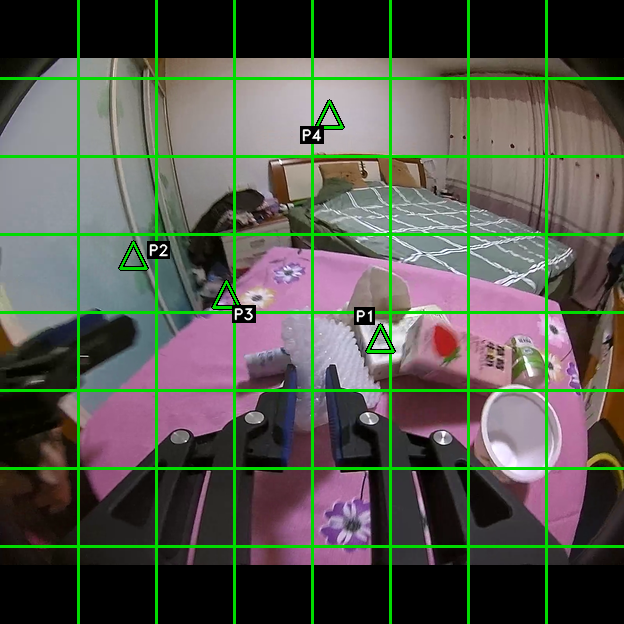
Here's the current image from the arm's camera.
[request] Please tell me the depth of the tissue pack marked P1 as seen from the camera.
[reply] 25.2 cm
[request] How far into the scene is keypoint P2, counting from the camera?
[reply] 68.2 cm
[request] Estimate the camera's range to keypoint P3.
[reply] 43.2 cm
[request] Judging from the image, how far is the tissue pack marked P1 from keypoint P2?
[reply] 86.8 cm
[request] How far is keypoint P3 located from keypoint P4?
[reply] 246.2 cm
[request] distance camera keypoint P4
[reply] 181.8 cm
